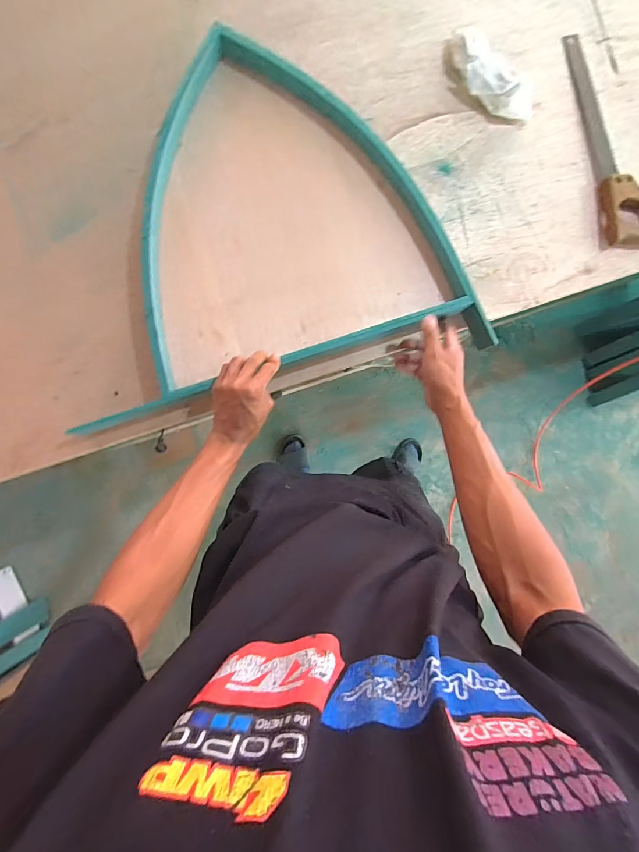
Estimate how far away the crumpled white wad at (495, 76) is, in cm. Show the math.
Opposite edges: (450, 38), (529, 119)
Real span: about 18.6 cm
Apparent span = sqrt((529 - 450)^2 + (119 - 38)^2) = 113 px
Focal length: about 370 px
Depth = focal length * real span / apparent span = 370 * 18.6 / 113 = 60.9 cm
